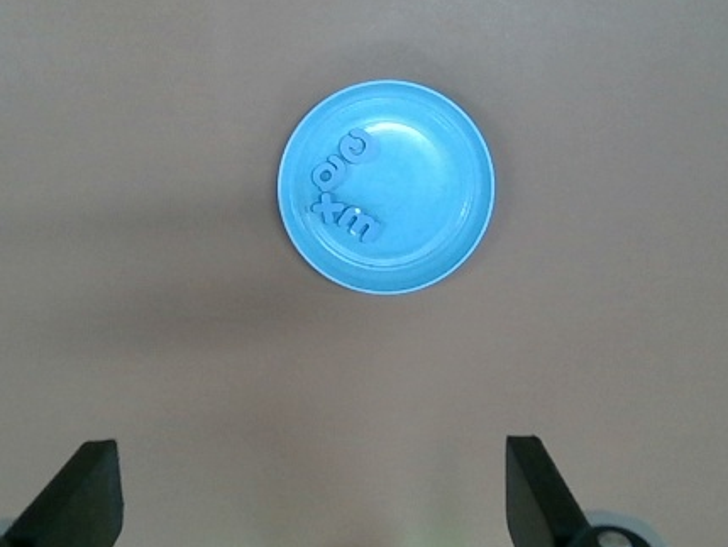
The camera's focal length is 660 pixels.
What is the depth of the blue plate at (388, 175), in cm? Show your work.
Physical size ≈ 19.7 cm
Opposite edges: (278, 187), (493, 187)
Size in the image = 493 − 278 = 215 px
Distance = focal length × physical size ÷ size in the image = 660 × 19.7 ÷ 215 = 60.5 cm
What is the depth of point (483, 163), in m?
0.60
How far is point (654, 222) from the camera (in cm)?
62.7
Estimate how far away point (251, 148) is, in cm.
61.6
